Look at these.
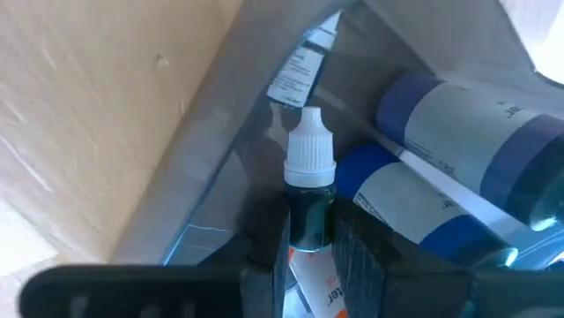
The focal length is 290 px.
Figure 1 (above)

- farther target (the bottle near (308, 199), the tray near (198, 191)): the tray
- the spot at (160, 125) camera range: 114 mm
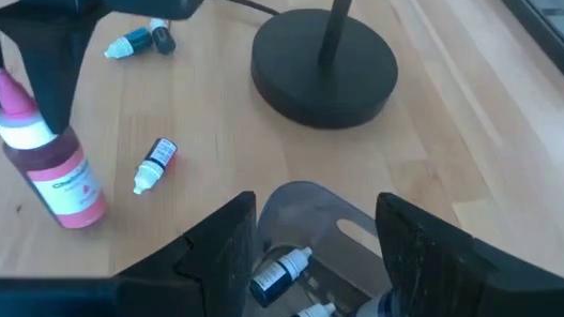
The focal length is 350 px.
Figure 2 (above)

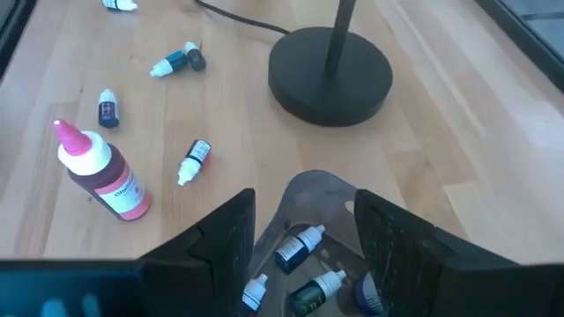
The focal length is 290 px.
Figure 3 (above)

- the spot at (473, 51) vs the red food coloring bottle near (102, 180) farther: the spot at (473, 51)
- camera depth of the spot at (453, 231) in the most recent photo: 270 mm
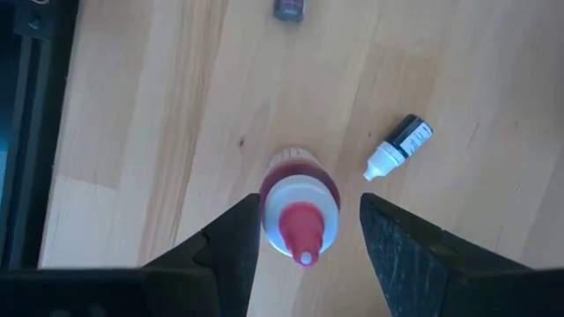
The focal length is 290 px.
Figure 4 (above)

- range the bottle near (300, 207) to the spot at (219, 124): 111 mm
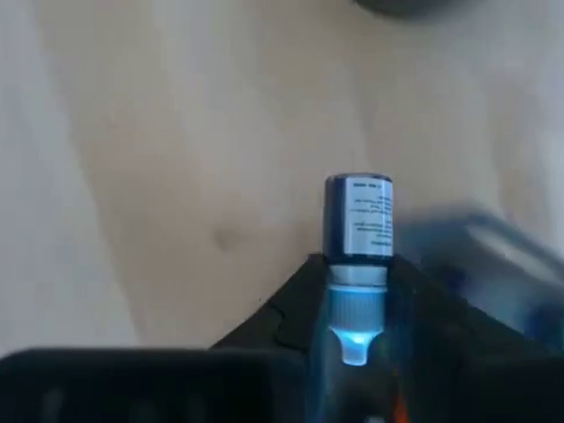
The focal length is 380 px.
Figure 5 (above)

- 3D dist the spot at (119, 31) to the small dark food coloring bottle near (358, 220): 149 mm
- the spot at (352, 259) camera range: 93 mm
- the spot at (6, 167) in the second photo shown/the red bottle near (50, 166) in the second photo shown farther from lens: the spot at (6, 167) in the second photo shown
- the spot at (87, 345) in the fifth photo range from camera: 180 mm
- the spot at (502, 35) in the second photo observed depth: 457 mm
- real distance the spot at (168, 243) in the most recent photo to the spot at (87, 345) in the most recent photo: 56 mm
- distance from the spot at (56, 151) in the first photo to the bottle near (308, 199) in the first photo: 93 mm
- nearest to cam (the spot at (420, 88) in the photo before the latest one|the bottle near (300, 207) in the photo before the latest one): the bottle near (300, 207) in the photo before the latest one
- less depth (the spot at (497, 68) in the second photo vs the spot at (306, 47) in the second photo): the spot at (306, 47) in the second photo
